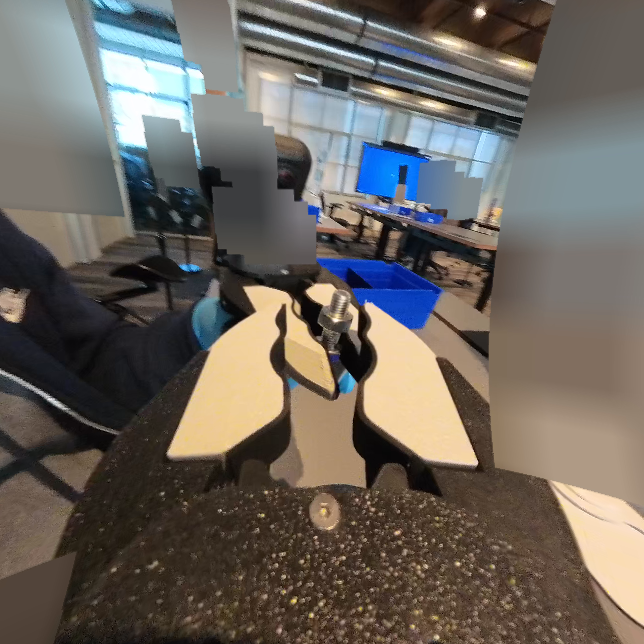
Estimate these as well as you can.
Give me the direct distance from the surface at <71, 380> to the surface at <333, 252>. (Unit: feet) About 14.4 ft.
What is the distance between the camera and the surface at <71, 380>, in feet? About 0.8 ft.
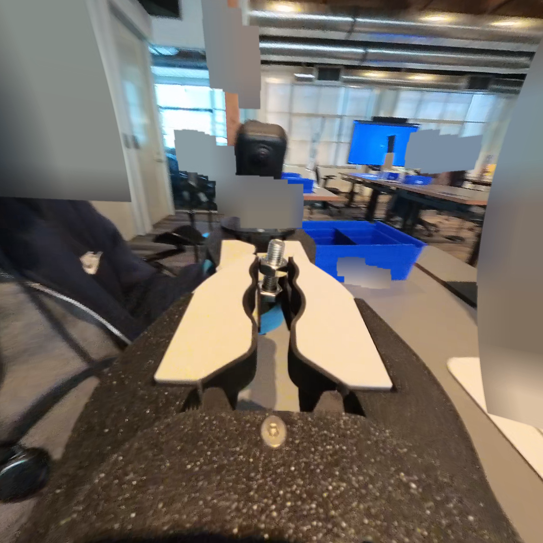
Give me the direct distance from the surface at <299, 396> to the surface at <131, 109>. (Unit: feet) About 12.7 ft.
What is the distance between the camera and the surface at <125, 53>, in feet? About 9.0 ft.
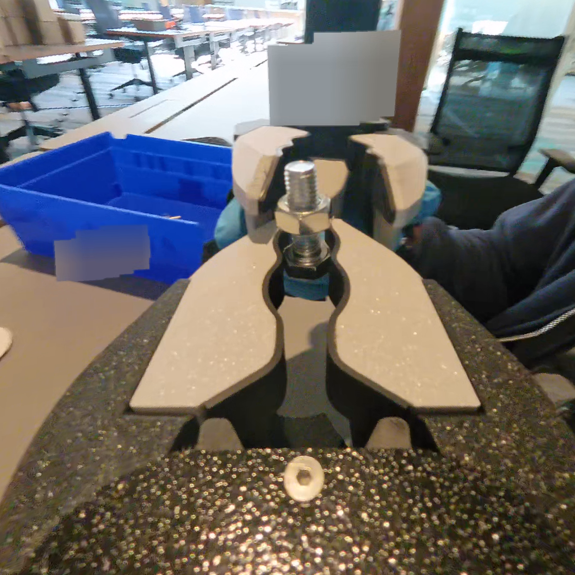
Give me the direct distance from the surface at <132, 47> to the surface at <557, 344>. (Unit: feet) About 16.2 ft.
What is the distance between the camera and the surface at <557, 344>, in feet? About 0.8 ft.
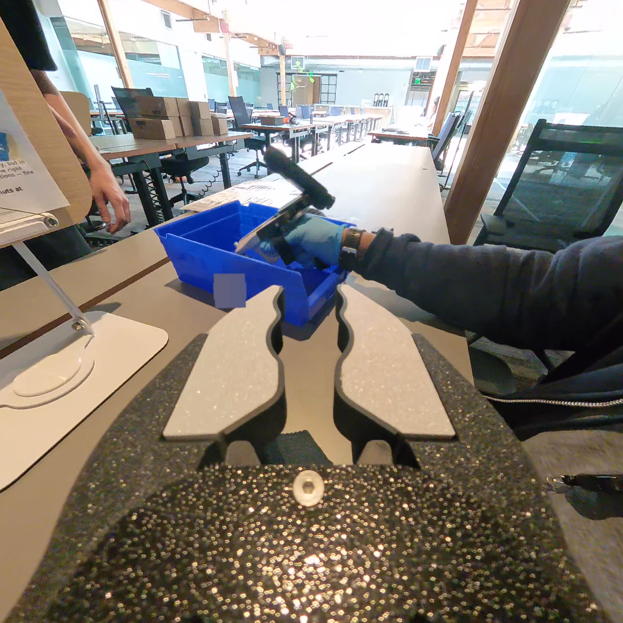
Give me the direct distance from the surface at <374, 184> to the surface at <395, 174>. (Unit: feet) About 1.0 ft.
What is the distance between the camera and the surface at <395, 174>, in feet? About 4.5 ft.
